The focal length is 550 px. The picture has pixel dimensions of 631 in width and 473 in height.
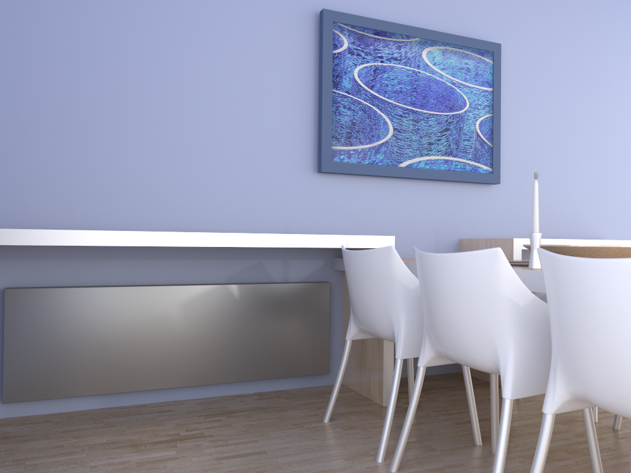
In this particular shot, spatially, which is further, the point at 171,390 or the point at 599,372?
the point at 171,390

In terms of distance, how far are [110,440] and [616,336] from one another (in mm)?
1881

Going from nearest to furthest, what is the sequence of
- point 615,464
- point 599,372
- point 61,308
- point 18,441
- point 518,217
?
point 599,372, point 615,464, point 18,441, point 61,308, point 518,217

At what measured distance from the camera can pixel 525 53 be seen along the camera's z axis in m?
3.68

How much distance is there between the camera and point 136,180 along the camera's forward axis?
2.68 meters

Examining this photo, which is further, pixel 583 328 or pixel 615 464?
pixel 615 464

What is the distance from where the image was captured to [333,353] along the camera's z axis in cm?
310

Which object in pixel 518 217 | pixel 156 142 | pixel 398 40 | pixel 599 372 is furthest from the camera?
pixel 518 217

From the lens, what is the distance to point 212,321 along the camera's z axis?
2.74 m

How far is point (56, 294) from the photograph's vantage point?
2465mm

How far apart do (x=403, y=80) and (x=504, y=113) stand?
0.84 m

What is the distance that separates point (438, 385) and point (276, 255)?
3.88ft

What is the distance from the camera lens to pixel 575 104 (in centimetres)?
386

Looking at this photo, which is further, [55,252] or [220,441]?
[55,252]

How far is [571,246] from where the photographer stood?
1.95 m

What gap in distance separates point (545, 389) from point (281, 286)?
61.5 inches

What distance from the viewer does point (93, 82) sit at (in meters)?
2.61

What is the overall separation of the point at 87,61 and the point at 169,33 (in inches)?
16.9

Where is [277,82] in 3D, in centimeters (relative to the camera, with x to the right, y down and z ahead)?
(-21, -84, 298)

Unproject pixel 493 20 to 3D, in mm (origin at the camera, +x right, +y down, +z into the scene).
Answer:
(1167, -1417, 3576)

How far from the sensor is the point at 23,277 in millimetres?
2483

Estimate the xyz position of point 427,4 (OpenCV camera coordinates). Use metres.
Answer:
(0.69, -1.43, 3.37)

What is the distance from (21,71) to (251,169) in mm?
1154
